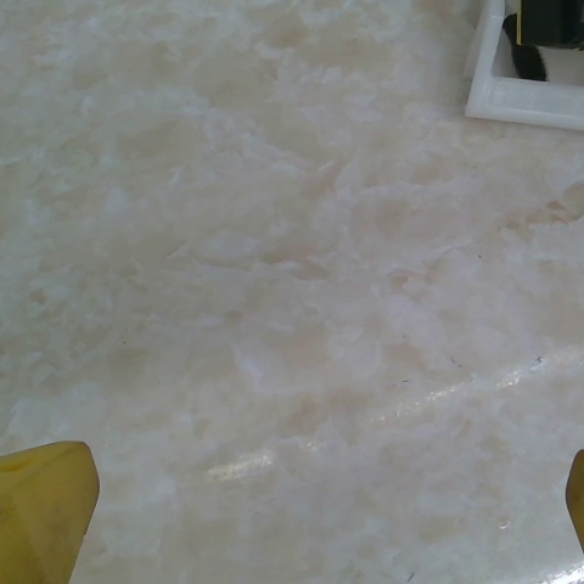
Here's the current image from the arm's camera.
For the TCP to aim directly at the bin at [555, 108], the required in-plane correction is 16cm to the right and 4cm up.
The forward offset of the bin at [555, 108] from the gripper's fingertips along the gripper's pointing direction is 30cm.
